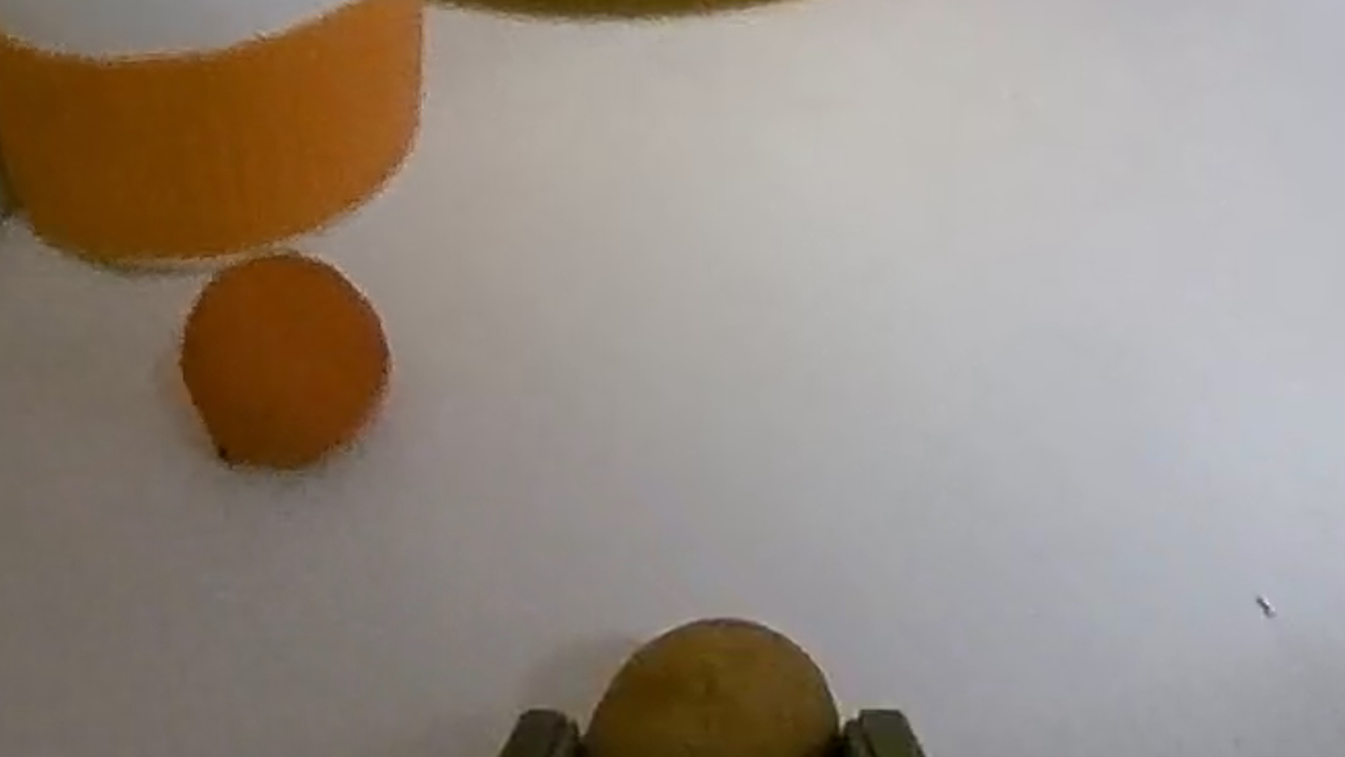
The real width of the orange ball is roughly 3 cm.
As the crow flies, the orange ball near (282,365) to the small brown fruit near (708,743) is 9 cm.
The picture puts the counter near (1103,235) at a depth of 27 cm.
